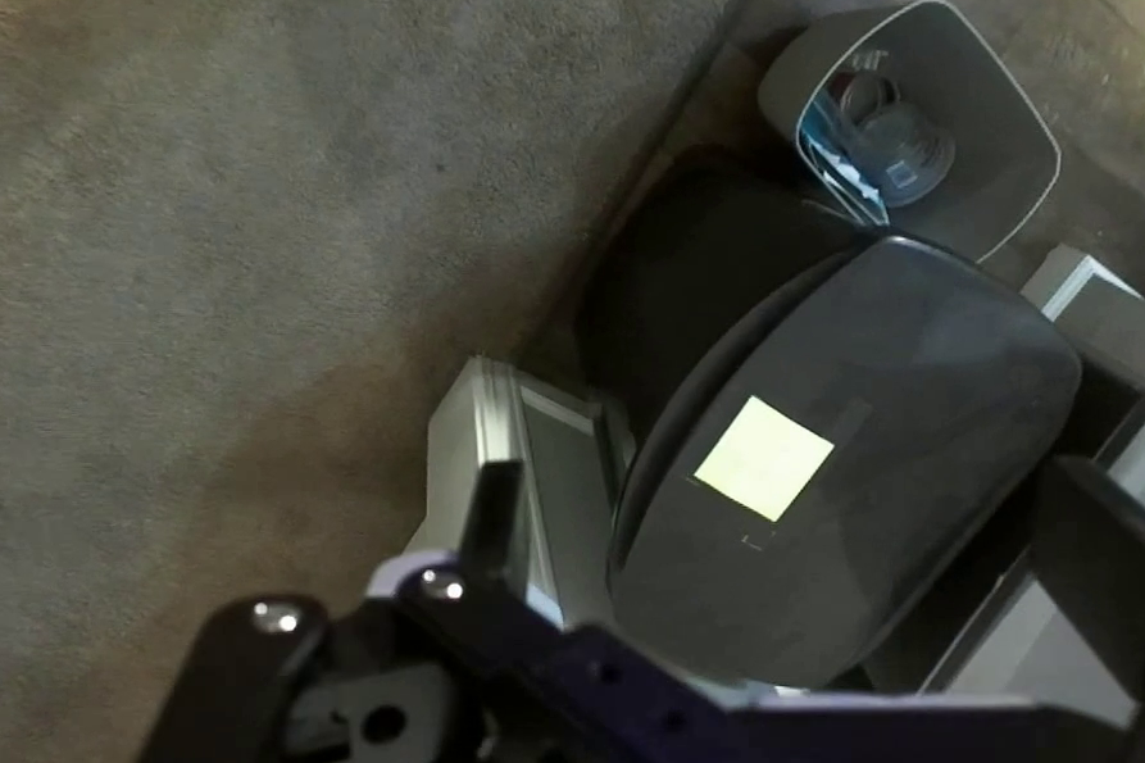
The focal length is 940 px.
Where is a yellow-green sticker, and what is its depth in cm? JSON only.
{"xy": [766, 457], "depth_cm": 69.9}
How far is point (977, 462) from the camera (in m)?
0.725
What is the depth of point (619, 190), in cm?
117.9
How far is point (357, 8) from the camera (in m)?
1.047
